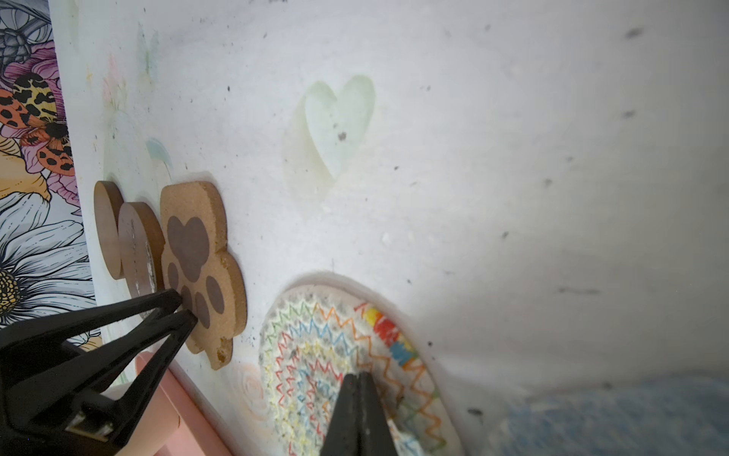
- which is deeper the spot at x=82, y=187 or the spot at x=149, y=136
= spot at x=82, y=187
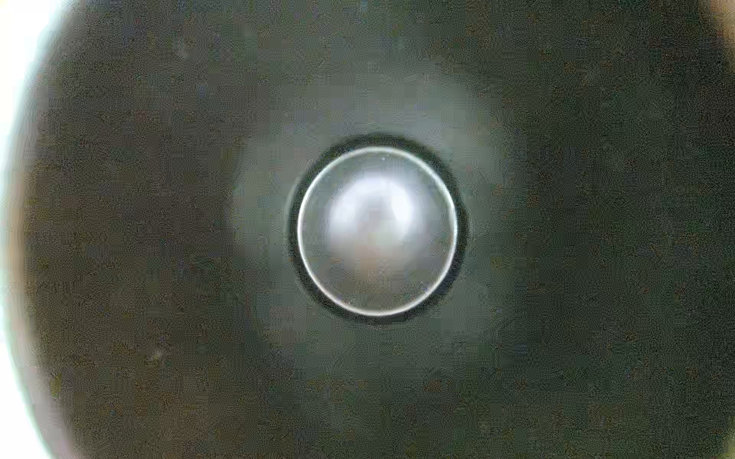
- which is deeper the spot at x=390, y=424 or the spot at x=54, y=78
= spot at x=390, y=424
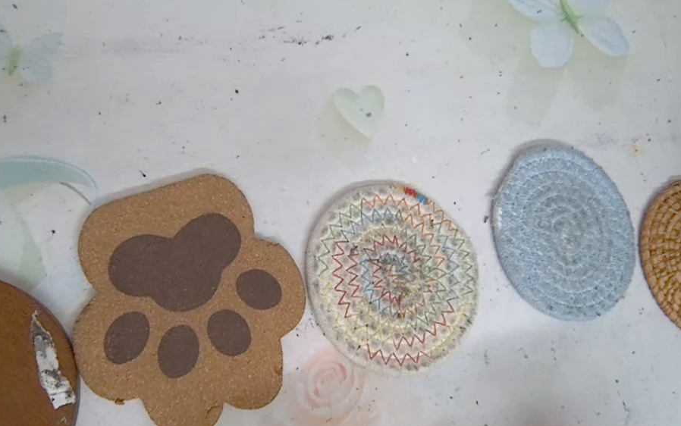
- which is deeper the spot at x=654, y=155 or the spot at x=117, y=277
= spot at x=654, y=155
